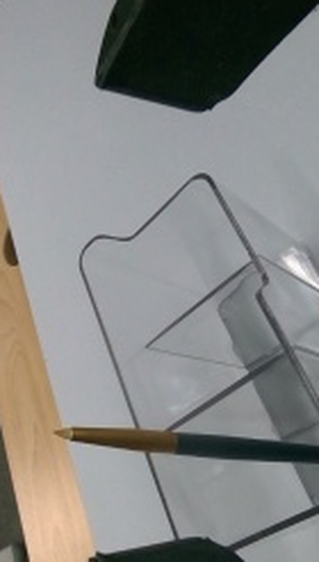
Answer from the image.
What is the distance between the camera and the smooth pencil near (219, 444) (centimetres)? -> ~16.2 cm.
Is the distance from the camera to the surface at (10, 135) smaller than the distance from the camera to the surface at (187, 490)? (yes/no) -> No.
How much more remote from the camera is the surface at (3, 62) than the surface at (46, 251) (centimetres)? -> ~11.7 cm.
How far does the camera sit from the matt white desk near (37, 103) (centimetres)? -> ~46.2 cm.
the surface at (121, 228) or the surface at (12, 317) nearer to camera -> The surface at (121, 228).
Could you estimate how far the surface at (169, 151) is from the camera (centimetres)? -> ~33.7 cm.
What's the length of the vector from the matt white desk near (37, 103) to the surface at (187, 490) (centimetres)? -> ~39.3 cm.
